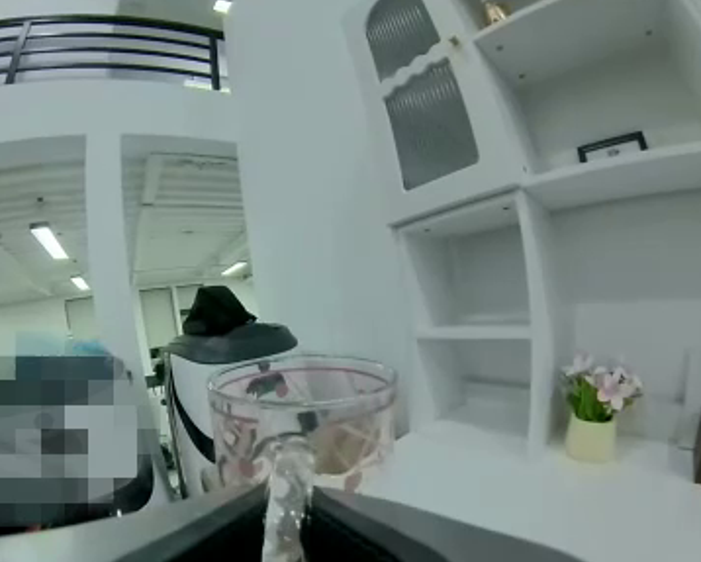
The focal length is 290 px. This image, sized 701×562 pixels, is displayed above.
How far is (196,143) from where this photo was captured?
1.85 metres

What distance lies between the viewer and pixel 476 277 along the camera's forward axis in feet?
2.66

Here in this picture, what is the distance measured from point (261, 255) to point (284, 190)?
43.8 cm

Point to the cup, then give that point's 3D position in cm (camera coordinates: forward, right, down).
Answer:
(302,420), at (10.4, -1.7, 5.3)

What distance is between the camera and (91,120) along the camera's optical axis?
1348mm

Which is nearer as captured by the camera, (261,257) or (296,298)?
(296,298)

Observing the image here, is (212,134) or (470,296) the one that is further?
(212,134)

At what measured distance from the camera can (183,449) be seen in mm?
920

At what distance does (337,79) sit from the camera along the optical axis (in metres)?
1.20

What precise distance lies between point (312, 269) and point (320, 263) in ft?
0.21

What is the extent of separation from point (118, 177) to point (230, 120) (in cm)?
90.2

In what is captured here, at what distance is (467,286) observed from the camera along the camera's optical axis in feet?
2.73

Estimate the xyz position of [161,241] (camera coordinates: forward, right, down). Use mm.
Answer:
(3666, -2592, -650)

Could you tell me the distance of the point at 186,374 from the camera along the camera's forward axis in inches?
36.56

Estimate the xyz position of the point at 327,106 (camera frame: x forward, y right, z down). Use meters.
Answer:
(1.260, -0.075, -0.768)

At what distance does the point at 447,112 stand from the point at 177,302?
4.36 metres

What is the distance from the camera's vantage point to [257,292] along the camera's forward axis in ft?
6.04

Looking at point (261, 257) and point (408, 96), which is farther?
point (261, 257)
